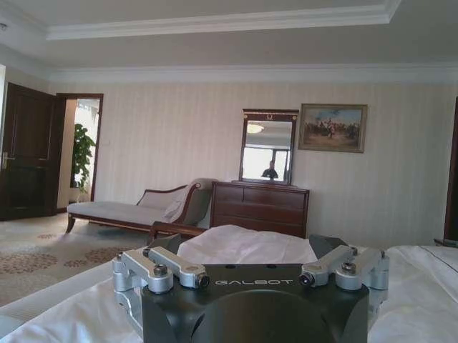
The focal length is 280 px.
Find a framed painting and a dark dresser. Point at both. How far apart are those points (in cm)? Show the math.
Framed painting: pixel (331, 128), depth: about 350.0 cm
Dark dresser: pixel (248, 205), depth: about 329.1 cm
Offset in the image plane: about 140.4 cm
Depth offset = 350.0 - 329.1 = 20.9 cm
Distance = sqrt(offset in the image plane^2 + depth offset^2) = sqrt(140.4^2 + 20.9^2) = 141.9 cm
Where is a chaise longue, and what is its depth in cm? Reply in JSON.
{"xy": [182, 205], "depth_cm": 326.9}
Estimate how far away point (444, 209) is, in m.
3.17
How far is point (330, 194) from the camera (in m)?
3.49
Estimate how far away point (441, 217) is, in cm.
317.2
